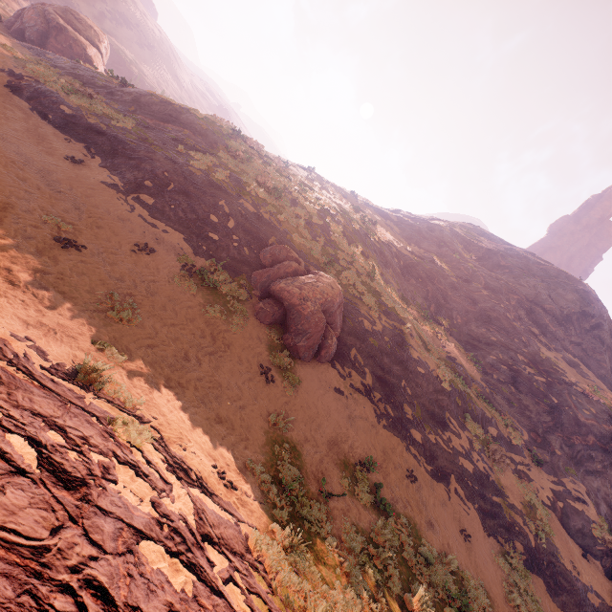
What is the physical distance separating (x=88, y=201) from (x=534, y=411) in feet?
88.7

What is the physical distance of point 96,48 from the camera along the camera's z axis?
2680 cm

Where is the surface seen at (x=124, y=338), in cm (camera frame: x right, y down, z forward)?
(-419, 74, 708)

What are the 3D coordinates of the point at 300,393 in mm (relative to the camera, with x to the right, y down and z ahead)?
(-183, 3038, 10625)

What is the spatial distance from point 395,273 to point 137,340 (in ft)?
72.3

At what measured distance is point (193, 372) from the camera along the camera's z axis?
7859 millimetres

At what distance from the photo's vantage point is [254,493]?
232 inches

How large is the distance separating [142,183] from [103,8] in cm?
8297

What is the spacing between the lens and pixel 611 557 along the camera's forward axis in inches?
590

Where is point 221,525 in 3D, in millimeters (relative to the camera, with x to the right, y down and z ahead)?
(-1172, 3040, 4238)

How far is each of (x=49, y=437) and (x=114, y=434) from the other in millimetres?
1083

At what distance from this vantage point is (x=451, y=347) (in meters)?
21.8

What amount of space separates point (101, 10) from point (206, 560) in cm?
9601

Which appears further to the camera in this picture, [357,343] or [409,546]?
[357,343]

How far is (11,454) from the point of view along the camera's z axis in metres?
2.50

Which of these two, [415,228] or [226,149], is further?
[415,228]

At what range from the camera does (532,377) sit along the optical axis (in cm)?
2306

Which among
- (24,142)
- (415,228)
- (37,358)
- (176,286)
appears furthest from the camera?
(415,228)

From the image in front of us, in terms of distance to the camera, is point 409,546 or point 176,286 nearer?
point 409,546

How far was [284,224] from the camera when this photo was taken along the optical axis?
17.0 m

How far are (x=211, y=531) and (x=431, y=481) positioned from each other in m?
11.3

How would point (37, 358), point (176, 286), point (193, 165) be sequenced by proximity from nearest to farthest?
point (37, 358) → point (176, 286) → point (193, 165)

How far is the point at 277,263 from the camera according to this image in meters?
14.3
